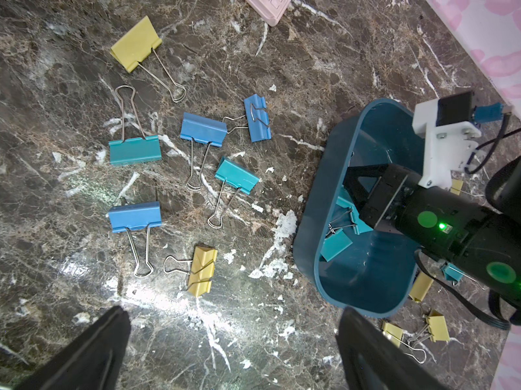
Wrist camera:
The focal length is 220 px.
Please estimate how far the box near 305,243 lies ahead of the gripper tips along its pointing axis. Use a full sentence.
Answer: Along the tool axis, the box near 305,243 sits beyond the tool tip by 6.1 in.
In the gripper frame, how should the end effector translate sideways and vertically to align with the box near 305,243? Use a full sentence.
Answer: To center the box near 305,243 on the tool axis, the gripper moves 3.6 in right and 3.3 in down.
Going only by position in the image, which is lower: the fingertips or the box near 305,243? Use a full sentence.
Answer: In the image, the fingertips appear lower than the box near 305,243.
